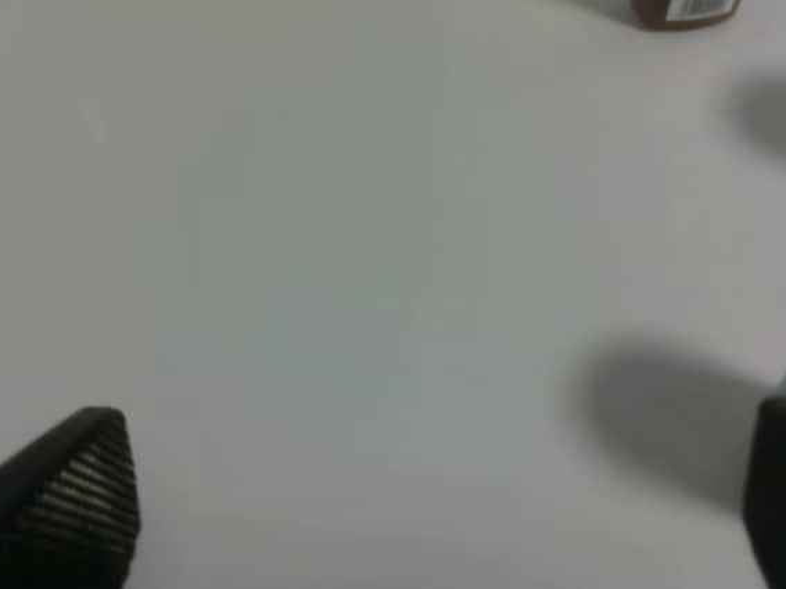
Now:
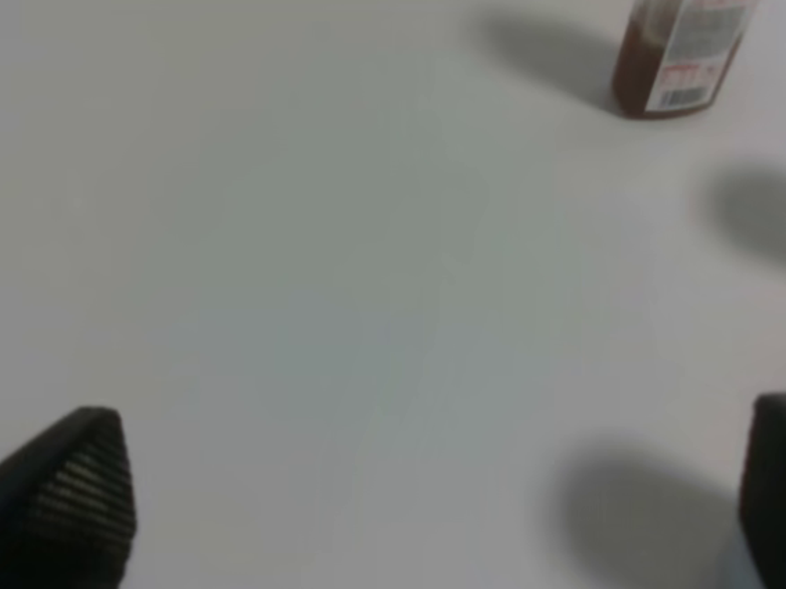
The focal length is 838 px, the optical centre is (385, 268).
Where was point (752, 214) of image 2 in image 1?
[775, 118]
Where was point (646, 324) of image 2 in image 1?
[667, 224]
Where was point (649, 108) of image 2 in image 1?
[670, 17]
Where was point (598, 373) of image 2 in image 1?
[617, 270]
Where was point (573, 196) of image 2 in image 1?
[591, 104]
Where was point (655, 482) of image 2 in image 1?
[675, 372]
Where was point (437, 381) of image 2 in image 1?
[453, 279]
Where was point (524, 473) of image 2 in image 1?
[542, 363]
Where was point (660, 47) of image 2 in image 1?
out of view
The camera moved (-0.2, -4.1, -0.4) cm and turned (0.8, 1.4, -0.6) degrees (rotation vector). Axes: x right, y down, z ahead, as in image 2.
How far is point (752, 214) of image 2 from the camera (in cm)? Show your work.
Match in image 1: (775, 118)
Lens distortion: small
Without the rotation = (775, 118) rotated by (-0.8, -1.4, 0.6) degrees = (751, 136)
Disparity in y = 136 - 214 = -78 px
Pixels from centre = 136 - 268 = -132 px
Depth = (focal length * move down - pixels from centre * move ahead) / disparity = (838 * (-4.1) - (-132) * (-0.4)) / (-78) = (-3435.8 - 52.8) / (-78) = -3488.6 / (-78) = 44.7 cm
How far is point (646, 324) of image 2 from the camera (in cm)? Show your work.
Match in image 1: (667, 224)
Lens distortion: small
Without the rotation = (667, 224) rotated by (-0.8, -1.4, 0.6) degrees = (645, 239)
Disparity in y = 239 - 324 = -85 px
Pixels from centre = 239 - 268 = -29 px
Depth = (focal length * move down - pixels from centre * move ahead) / disparity = (838 * (-4.1) - (-29) * (-0.4)) / (-85) = (-3435.8 - 11.6) / (-85) = -3447.4 / (-85) = 40.6 cm
